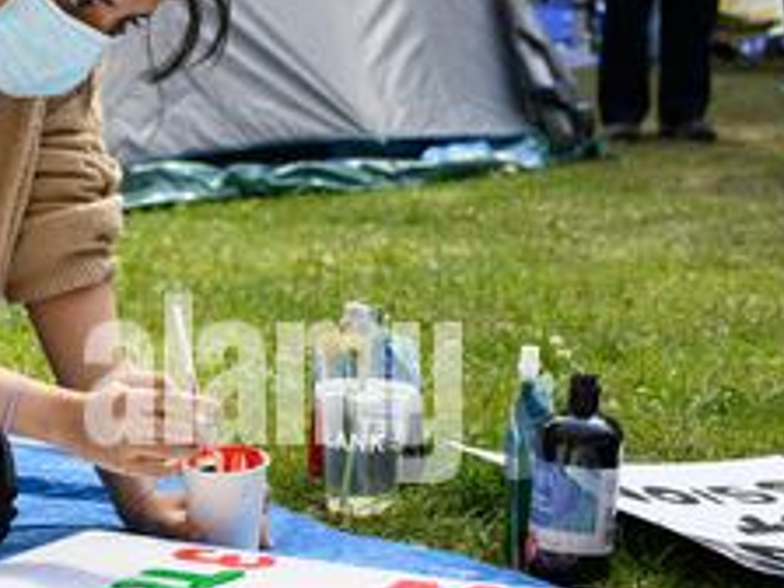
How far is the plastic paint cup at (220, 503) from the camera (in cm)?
240.4
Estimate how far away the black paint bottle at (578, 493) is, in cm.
227.0
